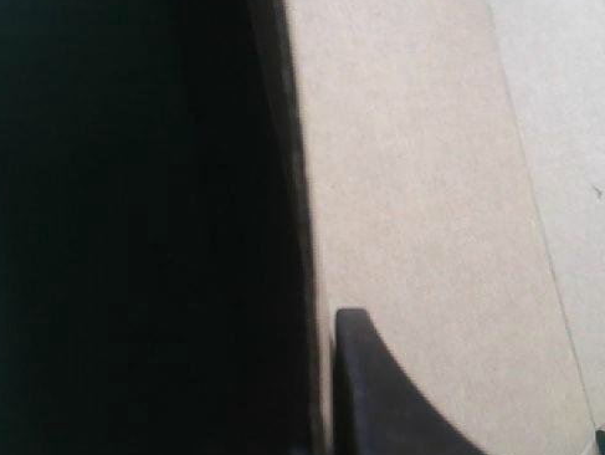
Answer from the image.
range point x=427, y=409 to point x=363, y=415 (inches): 0.4
sensor-to-point x=240, y=451 distance (inches): 2.9
point x=399, y=420 distance from viewpoint (inches): 3.1
range to point x=368, y=388 (inches): 3.4
point x=427, y=409 camera depth (inches): 3.3
